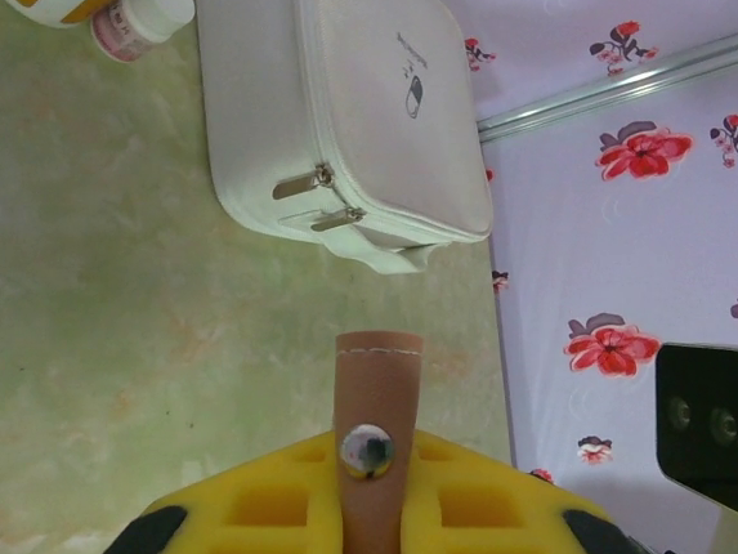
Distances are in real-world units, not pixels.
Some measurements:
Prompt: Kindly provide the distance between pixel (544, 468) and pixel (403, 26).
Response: approx. 61.3 cm

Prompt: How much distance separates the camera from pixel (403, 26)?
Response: approx. 37.0 cm

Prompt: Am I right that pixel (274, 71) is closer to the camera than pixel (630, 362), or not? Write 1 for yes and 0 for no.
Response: 1

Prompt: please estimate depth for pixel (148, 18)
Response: approx. 24.1 cm

